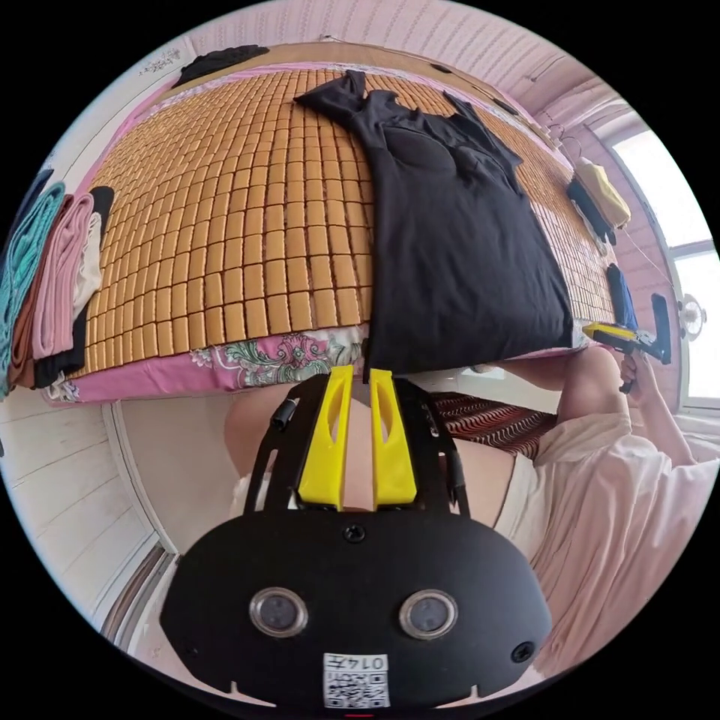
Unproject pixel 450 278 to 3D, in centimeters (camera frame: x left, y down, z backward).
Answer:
(-9.7, -9.8, -21.0)

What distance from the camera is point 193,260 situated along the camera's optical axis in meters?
0.157

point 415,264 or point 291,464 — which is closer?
point 291,464

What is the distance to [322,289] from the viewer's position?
183 millimetres

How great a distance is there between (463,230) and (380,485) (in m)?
0.280

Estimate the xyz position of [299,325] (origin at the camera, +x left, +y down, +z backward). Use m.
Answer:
(0.055, -0.038, -0.180)

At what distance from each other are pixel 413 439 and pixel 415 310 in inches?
6.18

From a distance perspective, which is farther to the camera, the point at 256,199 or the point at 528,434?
the point at 528,434

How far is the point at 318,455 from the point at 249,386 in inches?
6.37

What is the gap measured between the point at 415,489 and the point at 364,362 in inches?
6.23

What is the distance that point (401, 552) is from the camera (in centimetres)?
4.1

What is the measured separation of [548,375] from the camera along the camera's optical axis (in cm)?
44.4

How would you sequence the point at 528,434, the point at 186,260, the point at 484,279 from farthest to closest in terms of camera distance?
the point at 528,434 → the point at 484,279 → the point at 186,260

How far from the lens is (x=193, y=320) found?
0.161 metres

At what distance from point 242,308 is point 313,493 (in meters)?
0.170

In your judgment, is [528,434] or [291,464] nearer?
[291,464]

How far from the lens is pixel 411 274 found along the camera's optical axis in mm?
200

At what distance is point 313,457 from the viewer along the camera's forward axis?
0.071 meters

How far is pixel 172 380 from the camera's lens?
0.171m

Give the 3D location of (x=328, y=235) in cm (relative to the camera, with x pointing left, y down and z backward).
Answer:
(3.4, -13.1, -18.5)

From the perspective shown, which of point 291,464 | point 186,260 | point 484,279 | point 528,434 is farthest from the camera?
point 528,434

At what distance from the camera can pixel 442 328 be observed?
21.8 cm

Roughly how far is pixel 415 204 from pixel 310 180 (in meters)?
0.123
